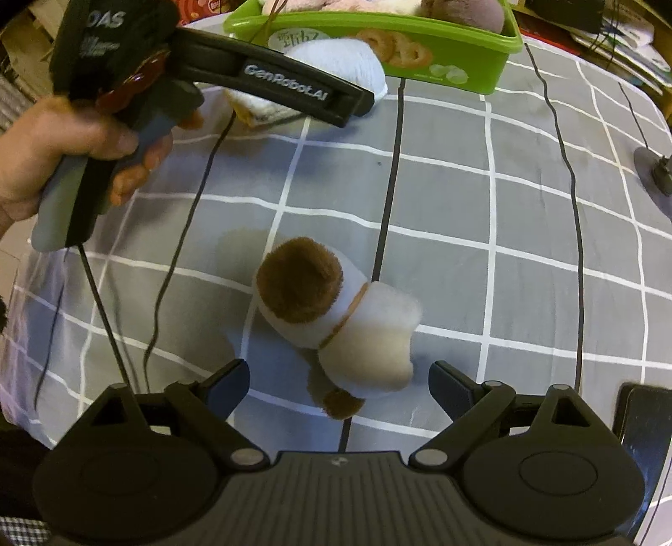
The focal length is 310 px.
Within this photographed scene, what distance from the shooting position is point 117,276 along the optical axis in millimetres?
195

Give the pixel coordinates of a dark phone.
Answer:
(643, 437)

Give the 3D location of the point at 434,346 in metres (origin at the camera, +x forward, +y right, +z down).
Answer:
(0.164, 0.053, 0.031)

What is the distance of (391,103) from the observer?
0.212 m

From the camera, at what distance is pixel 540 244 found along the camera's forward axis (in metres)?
0.169

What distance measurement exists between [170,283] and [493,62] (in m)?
0.287

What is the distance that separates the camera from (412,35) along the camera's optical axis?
0.170 m

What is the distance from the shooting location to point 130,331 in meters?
0.183

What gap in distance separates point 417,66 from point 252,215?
18.0cm

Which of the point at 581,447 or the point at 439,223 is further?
the point at 439,223

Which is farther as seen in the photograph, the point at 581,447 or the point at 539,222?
the point at 539,222

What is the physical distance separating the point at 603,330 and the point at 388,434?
0.501 ft

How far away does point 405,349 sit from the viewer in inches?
5.29

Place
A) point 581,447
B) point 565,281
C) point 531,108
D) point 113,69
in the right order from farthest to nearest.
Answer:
point 531,108 > point 565,281 > point 113,69 > point 581,447

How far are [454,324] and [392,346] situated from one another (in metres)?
0.053

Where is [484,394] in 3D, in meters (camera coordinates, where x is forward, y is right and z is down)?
(0.087, 0.046, 0.033)

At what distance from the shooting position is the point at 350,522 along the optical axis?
3.9 cm

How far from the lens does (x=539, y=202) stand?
17.6 cm

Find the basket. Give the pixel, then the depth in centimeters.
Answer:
[475,63], 17.9 centimeters
